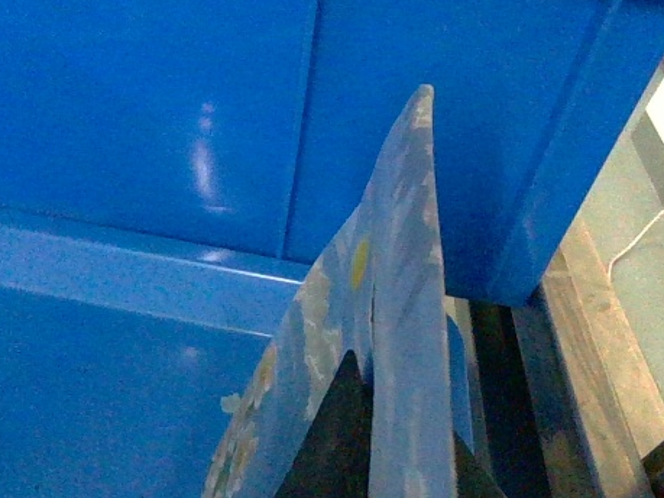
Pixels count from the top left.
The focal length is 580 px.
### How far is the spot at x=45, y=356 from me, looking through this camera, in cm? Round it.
24 centimetres

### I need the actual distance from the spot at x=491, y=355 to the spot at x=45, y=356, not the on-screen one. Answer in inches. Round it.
8 inches

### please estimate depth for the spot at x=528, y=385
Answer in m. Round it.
0.26 metres

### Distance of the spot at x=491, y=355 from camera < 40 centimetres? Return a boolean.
true

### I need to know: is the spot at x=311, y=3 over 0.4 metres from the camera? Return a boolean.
false

